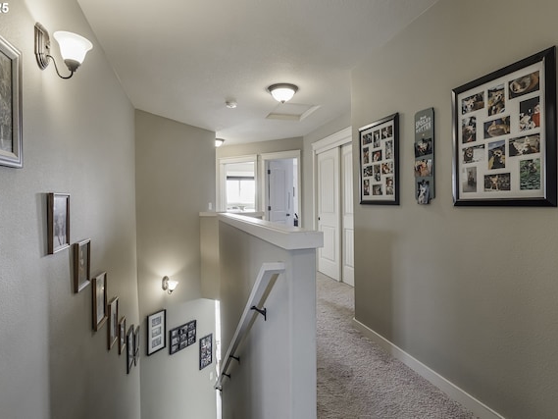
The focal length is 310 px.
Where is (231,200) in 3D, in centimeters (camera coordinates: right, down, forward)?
(-148, -28, 982)

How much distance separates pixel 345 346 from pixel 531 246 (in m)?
1.50

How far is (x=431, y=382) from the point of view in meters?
1.95

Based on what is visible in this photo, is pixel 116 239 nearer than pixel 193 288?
Yes

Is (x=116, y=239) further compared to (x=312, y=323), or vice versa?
(x=116, y=239)

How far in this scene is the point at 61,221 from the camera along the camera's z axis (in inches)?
66.3

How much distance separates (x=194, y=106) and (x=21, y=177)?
316 centimetres

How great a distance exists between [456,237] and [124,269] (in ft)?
10.7

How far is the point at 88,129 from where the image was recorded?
2.22 metres

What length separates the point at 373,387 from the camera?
1.93 meters

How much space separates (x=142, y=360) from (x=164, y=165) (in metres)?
2.87

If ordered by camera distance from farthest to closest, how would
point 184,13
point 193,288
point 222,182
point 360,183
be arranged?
point 222,182
point 193,288
point 360,183
point 184,13

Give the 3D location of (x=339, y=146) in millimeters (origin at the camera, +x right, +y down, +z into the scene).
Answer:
(896, -926, 4622)

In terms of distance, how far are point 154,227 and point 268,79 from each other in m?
2.73

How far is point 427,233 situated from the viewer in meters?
2.01

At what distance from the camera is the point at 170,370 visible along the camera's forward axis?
16.5 ft

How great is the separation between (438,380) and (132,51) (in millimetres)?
3308

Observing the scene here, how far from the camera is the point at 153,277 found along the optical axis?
4.56 metres

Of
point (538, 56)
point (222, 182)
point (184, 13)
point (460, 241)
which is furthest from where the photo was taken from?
point (222, 182)

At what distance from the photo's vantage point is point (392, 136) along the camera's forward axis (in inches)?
90.0

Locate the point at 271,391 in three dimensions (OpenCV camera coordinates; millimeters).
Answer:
(-46, 1056, 1820)

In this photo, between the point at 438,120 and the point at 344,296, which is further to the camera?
the point at 344,296

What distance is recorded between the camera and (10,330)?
118 centimetres
